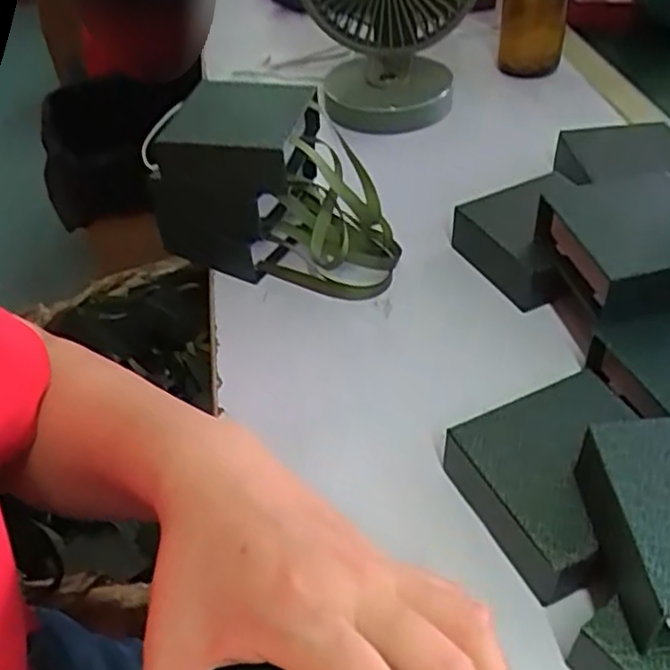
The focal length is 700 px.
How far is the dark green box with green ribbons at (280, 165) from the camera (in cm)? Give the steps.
Opposite edges: (151, 195), (378, 195)
Real size ≈ 15.8 cm
Size in pixels = 378 - 151 = 227 px
Distance = focal length × real size / size in pixels = 700 × 15.8 / 227 = 48.7 cm
